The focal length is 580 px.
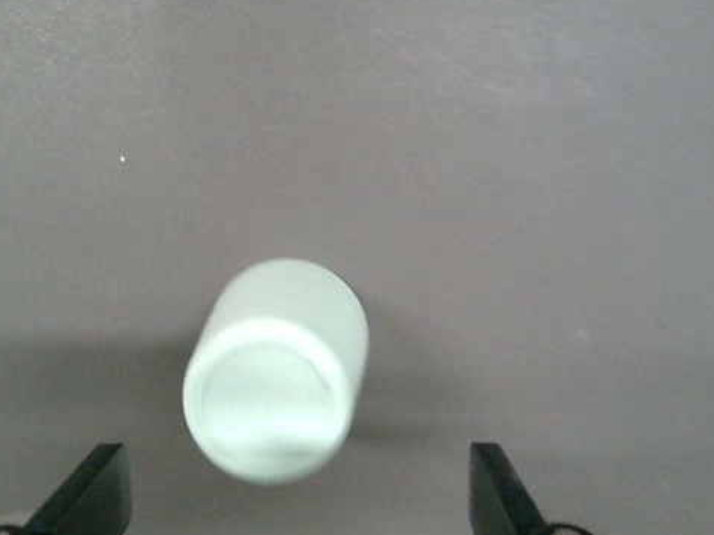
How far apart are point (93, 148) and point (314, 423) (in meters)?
0.169

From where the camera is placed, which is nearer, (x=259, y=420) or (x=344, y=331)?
(x=259, y=420)

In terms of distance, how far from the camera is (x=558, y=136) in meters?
0.268

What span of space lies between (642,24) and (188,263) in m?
0.232

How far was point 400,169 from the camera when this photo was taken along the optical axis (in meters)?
0.267

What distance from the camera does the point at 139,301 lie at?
0.882 ft

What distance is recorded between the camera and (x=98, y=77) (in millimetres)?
255

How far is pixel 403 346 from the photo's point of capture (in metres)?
0.277

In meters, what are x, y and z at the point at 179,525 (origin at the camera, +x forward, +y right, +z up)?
(0.284, -0.088, -0.128)

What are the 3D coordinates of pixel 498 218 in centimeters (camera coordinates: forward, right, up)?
(27.2, 6.5, 2.3)

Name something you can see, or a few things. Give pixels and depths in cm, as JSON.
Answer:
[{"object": "pale green cup", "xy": [278, 370], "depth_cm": 17.3}]

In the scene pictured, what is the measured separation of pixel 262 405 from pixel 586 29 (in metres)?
0.217

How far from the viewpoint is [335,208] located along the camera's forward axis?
26.8cm

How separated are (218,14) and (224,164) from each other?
2.63 inches

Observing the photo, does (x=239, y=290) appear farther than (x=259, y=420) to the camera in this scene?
Yes

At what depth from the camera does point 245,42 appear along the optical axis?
0.256 m

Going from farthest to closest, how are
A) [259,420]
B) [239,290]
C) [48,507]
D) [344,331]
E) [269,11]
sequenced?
1. [269,11]
2. [239,290]
3. [344,331]
4. [259,420]
5. [48,507]

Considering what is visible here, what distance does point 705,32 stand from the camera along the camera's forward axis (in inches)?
10.45
